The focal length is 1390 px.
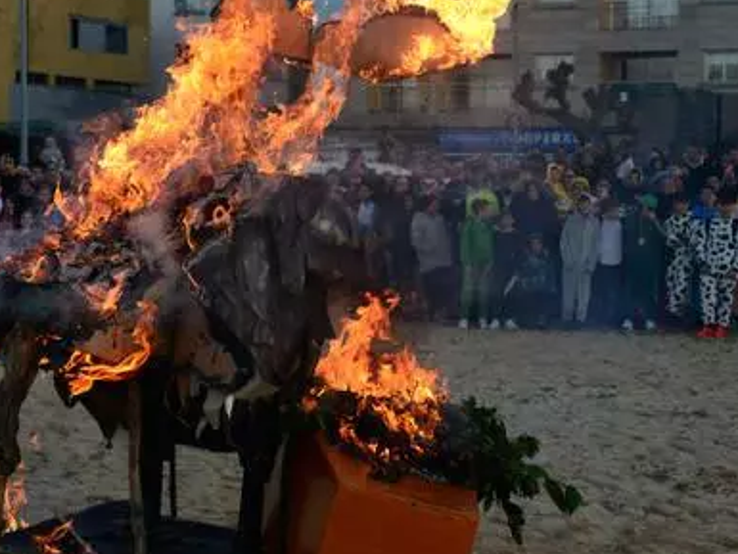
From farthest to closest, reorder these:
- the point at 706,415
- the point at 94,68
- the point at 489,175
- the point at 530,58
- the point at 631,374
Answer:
the point at 94,68 → the point at 530,58 → the point at 489,175 → the point at 631,374 → the point at 706,415

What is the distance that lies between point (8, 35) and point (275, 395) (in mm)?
48304

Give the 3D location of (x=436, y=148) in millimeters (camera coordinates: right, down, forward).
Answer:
(1844, -3534, 38324)

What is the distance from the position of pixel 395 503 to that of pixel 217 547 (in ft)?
5.38

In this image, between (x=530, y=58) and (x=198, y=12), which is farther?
(x=198, y=12)

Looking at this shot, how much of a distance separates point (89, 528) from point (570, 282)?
11915 millimetres

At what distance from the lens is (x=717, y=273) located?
17.2 m

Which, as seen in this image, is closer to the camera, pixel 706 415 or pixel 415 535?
pixel 415 535

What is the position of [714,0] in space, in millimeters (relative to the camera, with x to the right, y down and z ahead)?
(10938, -8756, 44382)

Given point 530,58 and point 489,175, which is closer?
point 489,175

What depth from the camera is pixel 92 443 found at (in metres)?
10.1

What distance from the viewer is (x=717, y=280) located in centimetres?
1725

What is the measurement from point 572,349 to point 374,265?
402 inches

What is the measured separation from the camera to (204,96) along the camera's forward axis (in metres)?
6.11

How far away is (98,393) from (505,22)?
133 feet

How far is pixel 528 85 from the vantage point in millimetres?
23718

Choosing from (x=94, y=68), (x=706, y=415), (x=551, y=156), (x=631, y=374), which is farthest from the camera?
(x=94, y=68)

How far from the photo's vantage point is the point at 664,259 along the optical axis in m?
17.7

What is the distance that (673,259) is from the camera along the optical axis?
688 inches

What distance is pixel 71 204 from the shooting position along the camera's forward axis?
6009 mm

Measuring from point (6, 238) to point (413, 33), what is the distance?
77.7 inches

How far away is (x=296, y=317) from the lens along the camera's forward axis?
5.69 m

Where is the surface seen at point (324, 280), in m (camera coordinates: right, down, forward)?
(-0.18, 0.02, 5.69)
